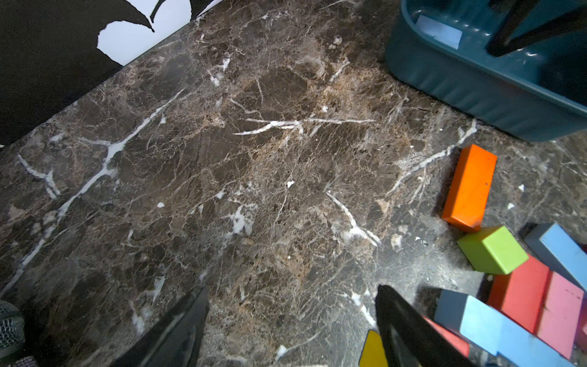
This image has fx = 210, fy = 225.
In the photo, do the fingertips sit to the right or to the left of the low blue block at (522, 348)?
left
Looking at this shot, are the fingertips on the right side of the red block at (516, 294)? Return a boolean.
false
